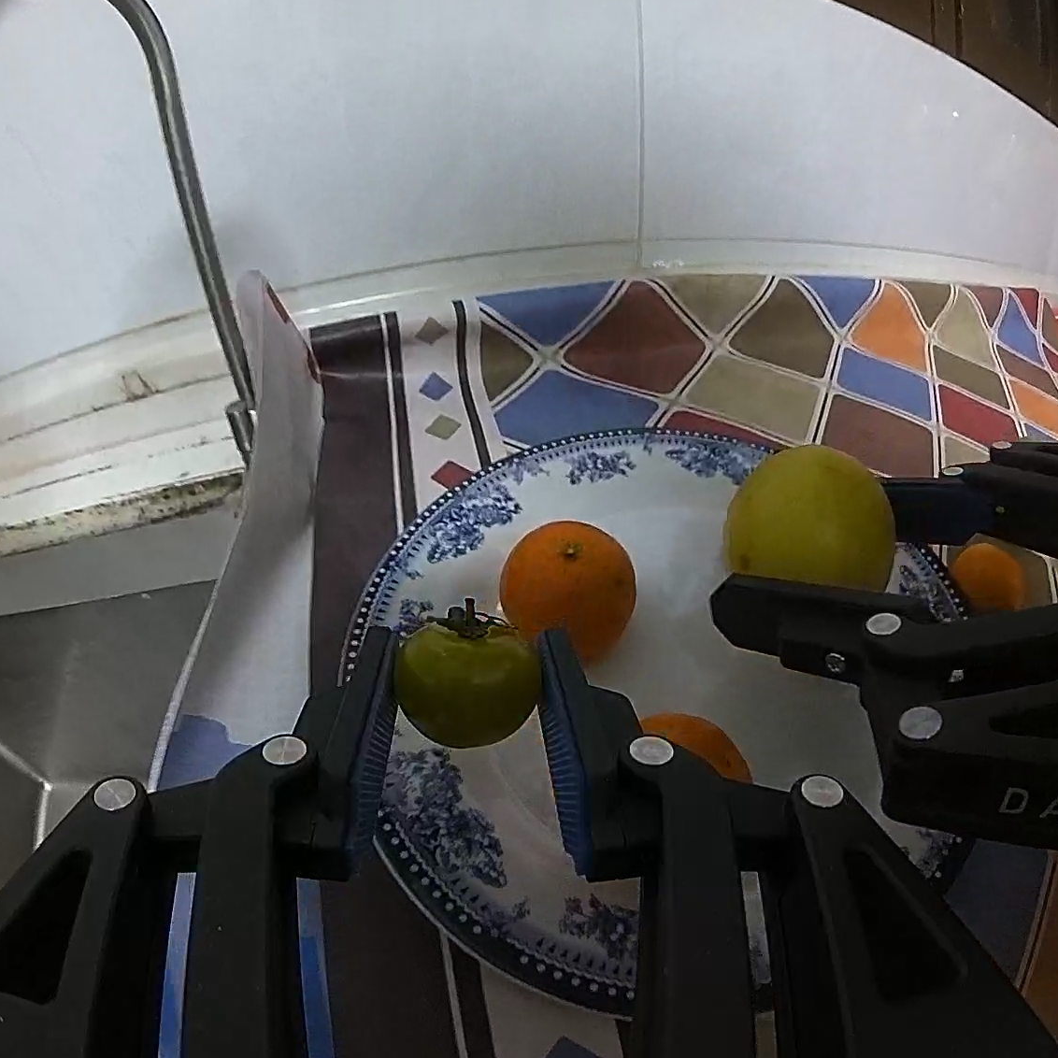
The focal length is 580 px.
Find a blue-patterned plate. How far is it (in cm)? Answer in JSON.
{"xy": [470, 835], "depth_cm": 12.7}
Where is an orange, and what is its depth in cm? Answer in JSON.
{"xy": [568, 573], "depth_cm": 15.9}
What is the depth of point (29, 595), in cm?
23.7
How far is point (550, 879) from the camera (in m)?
0.117
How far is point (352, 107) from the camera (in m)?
0.235
